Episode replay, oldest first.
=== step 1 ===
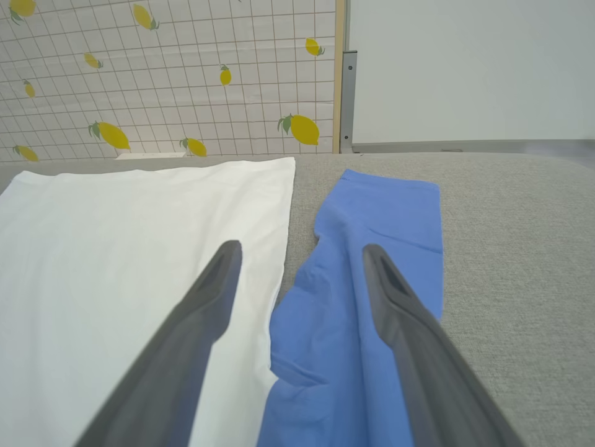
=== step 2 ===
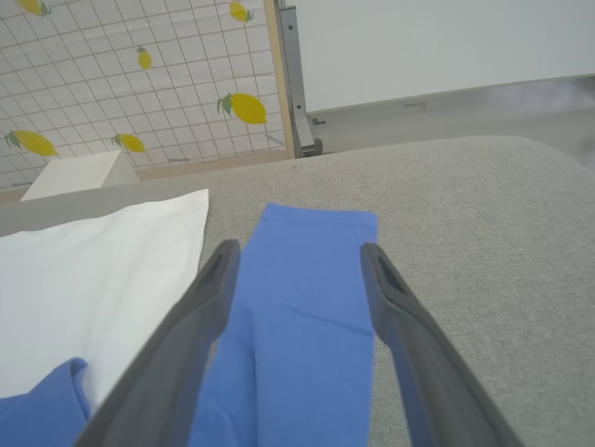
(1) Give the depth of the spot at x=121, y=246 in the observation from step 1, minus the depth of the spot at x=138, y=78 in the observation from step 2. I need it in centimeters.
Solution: -43.7 centimetres
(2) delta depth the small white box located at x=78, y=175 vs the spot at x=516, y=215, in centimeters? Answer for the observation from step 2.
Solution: 51.5 centimetres
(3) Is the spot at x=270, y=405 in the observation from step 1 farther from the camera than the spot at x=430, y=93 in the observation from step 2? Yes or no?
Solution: no
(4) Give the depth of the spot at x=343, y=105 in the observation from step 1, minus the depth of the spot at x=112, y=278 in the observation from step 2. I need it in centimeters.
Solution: 72.9 centimetres
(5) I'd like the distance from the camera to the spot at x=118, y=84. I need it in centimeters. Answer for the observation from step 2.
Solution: 70.4 centimetres
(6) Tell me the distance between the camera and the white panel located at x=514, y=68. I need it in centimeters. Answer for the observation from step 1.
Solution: 90.7 centimetres
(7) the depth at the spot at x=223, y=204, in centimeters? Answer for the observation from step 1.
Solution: 30.5 centimetres
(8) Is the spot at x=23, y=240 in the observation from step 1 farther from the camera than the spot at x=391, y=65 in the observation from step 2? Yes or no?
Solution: no
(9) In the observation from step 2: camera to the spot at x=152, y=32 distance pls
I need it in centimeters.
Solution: 63.6 centimetres
